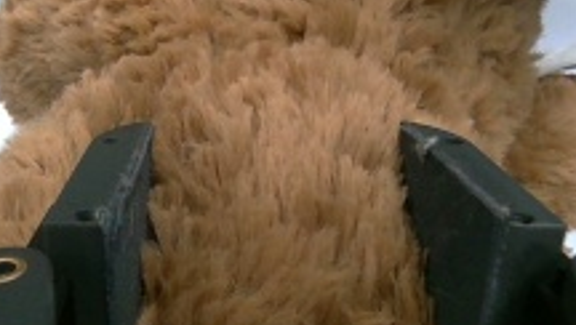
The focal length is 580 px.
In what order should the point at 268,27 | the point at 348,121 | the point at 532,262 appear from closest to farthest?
the point at 532,262 < the point at 348,121 < the point at 268,27

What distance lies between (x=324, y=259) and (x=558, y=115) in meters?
0.13

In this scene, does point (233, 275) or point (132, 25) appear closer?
point (233, 275)

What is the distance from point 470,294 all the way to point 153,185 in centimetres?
5.0

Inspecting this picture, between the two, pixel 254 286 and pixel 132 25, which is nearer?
pixel 254 286

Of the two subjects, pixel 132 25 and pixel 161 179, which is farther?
pixel 132 25

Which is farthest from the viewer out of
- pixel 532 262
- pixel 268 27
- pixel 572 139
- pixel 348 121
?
pixel 572 139

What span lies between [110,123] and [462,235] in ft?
0.21

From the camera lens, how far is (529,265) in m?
0.08

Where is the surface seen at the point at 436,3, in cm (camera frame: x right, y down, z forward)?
(3.8, -4.1, 15.2)

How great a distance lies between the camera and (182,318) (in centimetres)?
8.4

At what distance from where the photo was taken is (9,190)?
0.303 ft

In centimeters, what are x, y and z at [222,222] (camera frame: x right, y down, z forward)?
(-1.0, 0.9, 8.9)

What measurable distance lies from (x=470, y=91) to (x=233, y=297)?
8.2 cm

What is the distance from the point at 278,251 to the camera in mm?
88

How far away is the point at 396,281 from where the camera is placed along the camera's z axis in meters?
0.09

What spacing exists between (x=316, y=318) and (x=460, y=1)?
0.341 ft

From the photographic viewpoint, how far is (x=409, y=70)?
0.405 feet

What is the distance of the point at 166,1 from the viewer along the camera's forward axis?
0.438 feet

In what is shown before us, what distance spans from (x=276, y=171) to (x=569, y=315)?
1.73 inches

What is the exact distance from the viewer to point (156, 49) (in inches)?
4.98

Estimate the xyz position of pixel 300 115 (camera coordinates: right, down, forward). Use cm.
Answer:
(0.2, -0.8, 10.2)

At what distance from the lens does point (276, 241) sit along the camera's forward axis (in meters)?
0.09
